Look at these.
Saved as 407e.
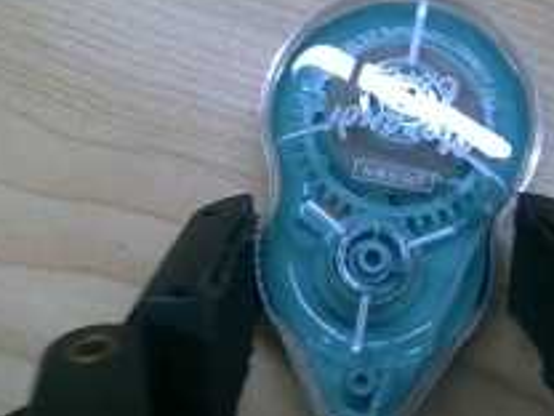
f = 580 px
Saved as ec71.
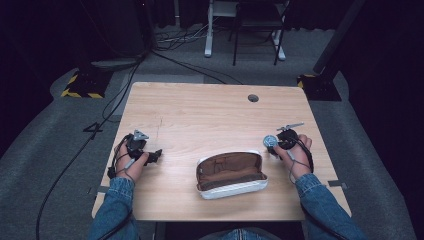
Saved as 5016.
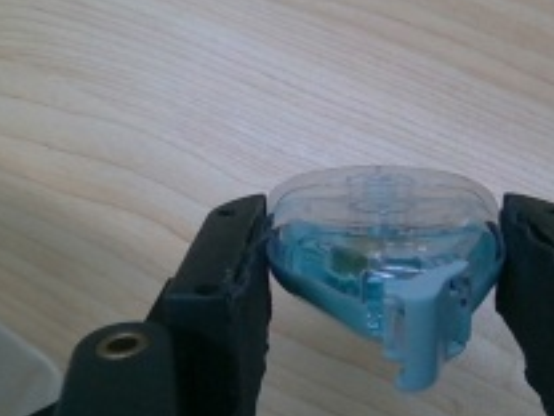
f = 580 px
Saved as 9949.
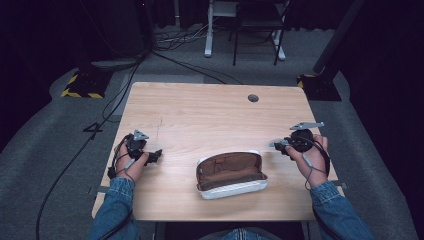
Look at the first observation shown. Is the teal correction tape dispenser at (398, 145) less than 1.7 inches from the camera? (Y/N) N
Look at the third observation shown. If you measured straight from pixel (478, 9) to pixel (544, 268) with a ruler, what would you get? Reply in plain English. Best guess: 6.9 inches.
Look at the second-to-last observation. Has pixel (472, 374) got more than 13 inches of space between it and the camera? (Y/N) N
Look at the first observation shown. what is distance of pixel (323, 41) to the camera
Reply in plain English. 3.8 inches.
